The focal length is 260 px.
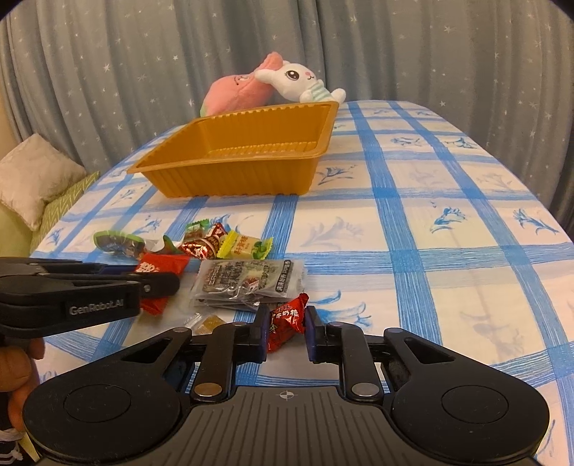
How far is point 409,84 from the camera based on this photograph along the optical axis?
0.661 metres

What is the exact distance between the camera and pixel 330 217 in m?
0.264

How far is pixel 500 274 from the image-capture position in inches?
6.71

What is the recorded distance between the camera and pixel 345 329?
0.091 meters

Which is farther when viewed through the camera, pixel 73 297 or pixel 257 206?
pixel 257 206

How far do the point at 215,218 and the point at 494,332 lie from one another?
0.288 meters

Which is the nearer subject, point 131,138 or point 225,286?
point 225,286

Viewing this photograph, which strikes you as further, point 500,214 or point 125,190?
point 125,190

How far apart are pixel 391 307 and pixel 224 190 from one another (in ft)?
0.788

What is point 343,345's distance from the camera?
0.260 ft

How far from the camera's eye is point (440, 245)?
8.23 inches

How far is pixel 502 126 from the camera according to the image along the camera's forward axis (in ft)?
2.236

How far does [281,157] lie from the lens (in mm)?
248

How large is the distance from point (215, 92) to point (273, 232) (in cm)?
46.5

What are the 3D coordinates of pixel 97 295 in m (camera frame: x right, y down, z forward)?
(-0.090, 0.023, 0.104)

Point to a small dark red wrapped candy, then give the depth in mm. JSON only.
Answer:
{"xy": [287, 319], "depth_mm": 137}

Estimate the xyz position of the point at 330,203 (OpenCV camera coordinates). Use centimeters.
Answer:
(4.8, -4.8, 28.3)

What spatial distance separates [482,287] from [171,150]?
1.449 feet
